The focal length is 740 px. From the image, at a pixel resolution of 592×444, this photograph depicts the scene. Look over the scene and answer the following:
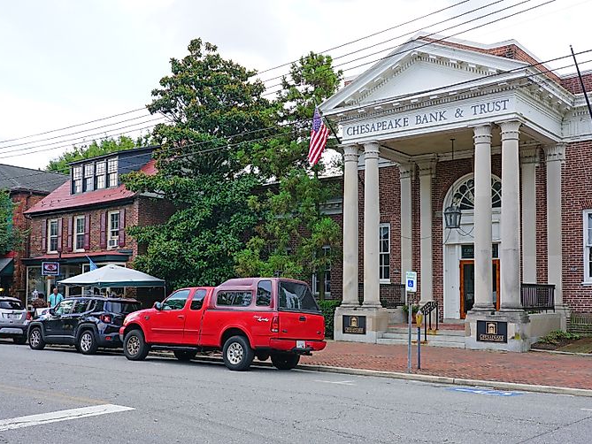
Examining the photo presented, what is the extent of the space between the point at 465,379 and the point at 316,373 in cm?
323

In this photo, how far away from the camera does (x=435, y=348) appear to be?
20.7m

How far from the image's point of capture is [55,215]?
3798 centimetres

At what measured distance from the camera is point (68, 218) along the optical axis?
1463 inches

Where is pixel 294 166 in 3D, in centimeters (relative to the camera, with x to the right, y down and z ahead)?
(-7, -207, 2775)

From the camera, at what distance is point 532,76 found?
20541 mm

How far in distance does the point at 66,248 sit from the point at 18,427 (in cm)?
2947

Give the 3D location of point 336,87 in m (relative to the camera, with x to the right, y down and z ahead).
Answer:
(1.52, -5.03, 27.60)

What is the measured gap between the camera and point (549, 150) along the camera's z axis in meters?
23.3

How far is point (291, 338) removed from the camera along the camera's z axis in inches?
606

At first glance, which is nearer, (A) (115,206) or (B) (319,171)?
(B) (319,171)

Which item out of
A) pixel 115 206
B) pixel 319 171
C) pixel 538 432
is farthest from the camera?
pixel 115 206

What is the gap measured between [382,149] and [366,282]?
4.86 metres

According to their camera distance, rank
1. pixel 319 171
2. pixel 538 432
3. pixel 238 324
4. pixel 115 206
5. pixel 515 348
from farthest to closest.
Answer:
pixel 115 206
pixel 319 171
pixel 515 348
pixel 238 324
pixel 538 432

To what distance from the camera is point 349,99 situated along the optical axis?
24.1 m

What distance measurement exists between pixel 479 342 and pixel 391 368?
504cm

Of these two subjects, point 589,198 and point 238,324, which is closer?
point 238,324

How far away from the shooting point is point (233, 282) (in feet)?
53.0

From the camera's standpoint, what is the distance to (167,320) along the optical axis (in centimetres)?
1708

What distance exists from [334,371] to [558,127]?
1185 centimetres

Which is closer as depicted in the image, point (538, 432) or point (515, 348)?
point (538, 432)

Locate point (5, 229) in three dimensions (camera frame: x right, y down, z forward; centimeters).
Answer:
(-1472, 38, 3786)

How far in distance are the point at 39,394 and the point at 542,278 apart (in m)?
16.9
